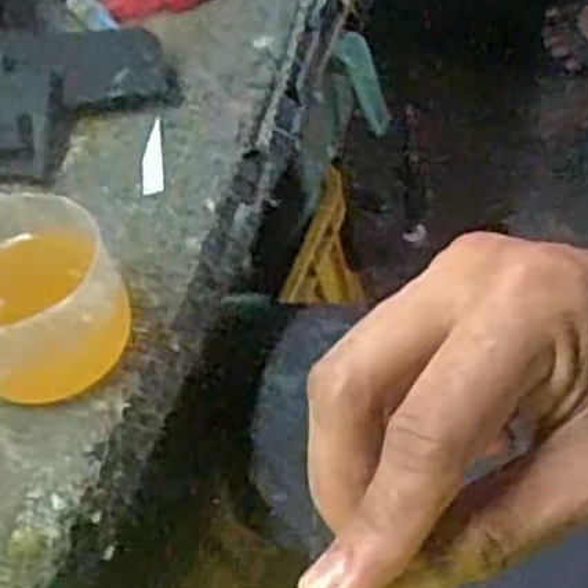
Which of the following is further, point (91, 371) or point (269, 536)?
point (269, 536)

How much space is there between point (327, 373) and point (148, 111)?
435 millimetres

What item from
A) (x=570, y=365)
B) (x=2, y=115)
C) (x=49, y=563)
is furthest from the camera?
(x=2, y=115)

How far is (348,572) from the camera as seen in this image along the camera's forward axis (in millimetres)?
219

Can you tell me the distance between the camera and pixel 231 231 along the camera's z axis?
0.620 metres

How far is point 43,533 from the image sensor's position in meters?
0.516

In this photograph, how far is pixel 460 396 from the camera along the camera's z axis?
21.6cm

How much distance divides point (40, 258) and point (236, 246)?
0.130 metres

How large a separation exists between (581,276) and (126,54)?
478 millimetres

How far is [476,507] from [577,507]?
2.5 cm

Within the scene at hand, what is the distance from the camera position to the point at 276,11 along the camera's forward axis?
26.63 inches

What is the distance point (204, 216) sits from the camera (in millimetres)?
593

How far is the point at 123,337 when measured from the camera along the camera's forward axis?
545 mm

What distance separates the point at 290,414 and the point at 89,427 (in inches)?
6.87

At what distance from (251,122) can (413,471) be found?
1.476 feet

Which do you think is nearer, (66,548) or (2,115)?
(66,548)

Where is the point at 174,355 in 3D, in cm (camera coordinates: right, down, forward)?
(-6.7, 3.6, 57.7)

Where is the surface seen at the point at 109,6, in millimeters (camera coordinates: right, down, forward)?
(-121, -193, 686)

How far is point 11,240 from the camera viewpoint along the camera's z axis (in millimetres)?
537

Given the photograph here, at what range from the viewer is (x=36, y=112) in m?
0.622

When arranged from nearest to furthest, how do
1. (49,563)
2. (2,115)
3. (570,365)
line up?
(570,365) → (49,563) → (2,115)

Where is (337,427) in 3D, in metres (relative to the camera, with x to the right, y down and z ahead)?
(0.011, 0.033, 0.238)
